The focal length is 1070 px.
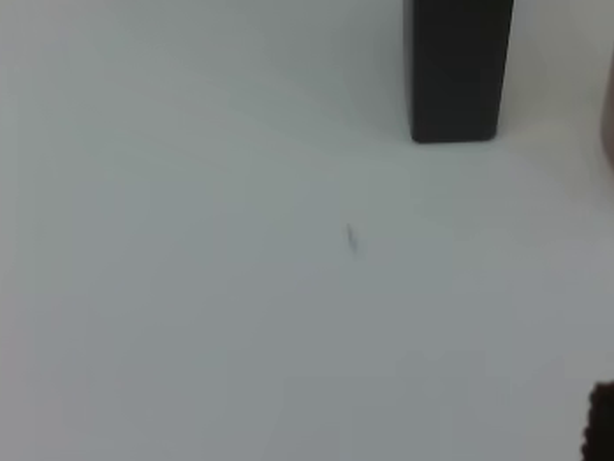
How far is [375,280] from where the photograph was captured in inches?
15.75

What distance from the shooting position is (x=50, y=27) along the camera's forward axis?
0.473 m

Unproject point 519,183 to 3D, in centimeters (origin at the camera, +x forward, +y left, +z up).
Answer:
(41.9, -8.1, 1.8)

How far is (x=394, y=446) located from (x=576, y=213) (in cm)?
11.4

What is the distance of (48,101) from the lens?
0.450 m

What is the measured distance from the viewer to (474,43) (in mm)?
378

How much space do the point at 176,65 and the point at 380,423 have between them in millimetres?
180

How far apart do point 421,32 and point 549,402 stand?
13.2 cm

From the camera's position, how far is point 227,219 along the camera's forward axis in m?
0.416

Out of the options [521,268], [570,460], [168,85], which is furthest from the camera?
[168,85]

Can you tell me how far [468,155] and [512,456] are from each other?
0.120 meters

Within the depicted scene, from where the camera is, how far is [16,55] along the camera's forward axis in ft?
1.523

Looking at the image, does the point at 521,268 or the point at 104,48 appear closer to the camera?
the point at 521,268

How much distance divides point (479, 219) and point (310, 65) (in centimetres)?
10.0

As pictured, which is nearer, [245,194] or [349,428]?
[349,428]

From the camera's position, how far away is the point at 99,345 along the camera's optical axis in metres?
0.391

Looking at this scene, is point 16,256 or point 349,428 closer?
point 349,428

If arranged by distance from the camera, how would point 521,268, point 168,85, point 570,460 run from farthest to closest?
1. point 168,85
2. point 521,268
3. point 570,460

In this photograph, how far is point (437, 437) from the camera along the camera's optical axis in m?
0.369

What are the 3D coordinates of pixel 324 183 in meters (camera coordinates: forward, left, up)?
(0.423, -0.007, 0.018)

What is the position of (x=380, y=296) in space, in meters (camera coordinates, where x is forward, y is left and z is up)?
(0.397, -0.027, -0.024)

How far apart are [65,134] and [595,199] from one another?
21.2cm

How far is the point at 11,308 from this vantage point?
40.0 centimetres
